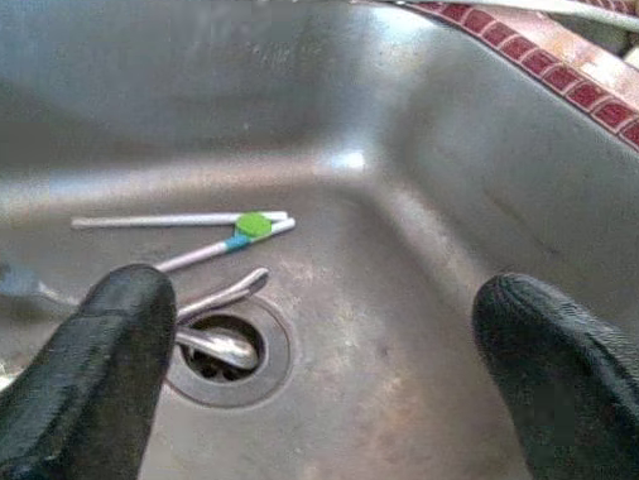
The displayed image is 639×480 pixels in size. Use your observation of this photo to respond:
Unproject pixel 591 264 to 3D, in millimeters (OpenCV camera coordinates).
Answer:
(157, 15, 301)

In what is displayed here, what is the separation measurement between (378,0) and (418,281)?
0.638ft

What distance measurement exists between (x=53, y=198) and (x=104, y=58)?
0.095 meters

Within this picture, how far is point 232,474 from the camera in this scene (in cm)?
24.7

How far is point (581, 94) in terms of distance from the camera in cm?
30.5

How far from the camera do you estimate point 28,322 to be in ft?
0.874

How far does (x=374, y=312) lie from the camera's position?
346 millimetres

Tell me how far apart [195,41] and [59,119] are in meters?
0.095

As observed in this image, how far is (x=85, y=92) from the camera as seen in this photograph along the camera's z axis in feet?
0.985

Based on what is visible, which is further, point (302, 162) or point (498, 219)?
point (302, 162)

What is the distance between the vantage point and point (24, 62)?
0.898ft

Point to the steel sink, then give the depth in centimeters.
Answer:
(418, 152), 39.6 centimeters

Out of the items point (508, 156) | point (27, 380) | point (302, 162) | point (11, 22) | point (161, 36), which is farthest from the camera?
point (302, 162)

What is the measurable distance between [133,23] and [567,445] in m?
0.299

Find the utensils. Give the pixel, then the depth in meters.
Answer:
(229, 348), 0.297 meters

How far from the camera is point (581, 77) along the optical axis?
31.4 centimetres

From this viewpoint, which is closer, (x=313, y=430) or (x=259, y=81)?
(x=313, y=430)

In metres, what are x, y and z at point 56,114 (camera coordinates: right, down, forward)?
(-0.159, -0.076, 0.301)

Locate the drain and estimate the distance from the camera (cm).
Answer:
[272, 368], 29.6 cm

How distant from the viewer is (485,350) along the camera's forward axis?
10.0 centimetres
